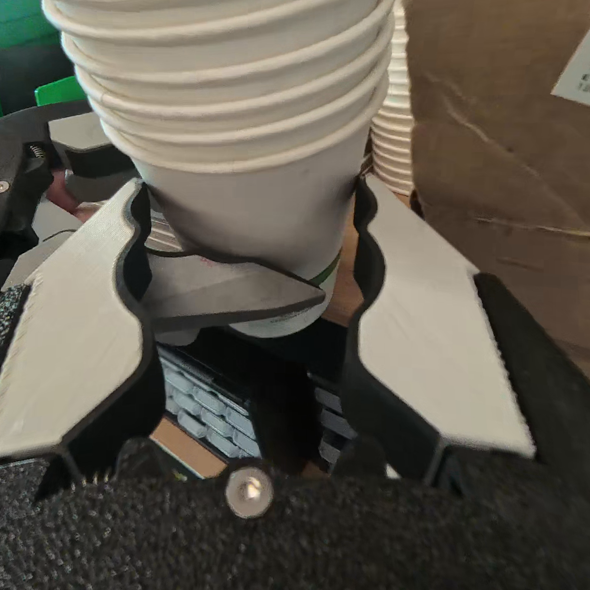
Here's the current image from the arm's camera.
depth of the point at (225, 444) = 634 millimetres
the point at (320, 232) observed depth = 135 millimetres
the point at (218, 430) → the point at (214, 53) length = 597 millimetres
